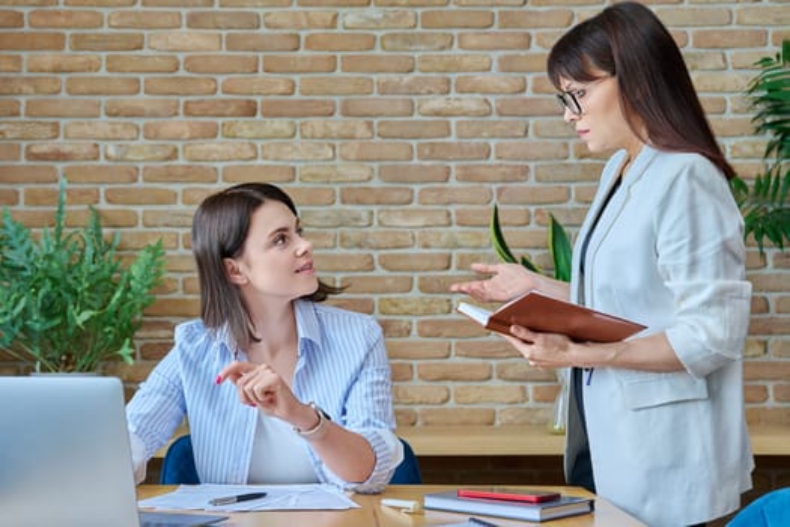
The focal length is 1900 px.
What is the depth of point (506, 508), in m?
3.515
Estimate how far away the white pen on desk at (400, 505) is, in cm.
359.5
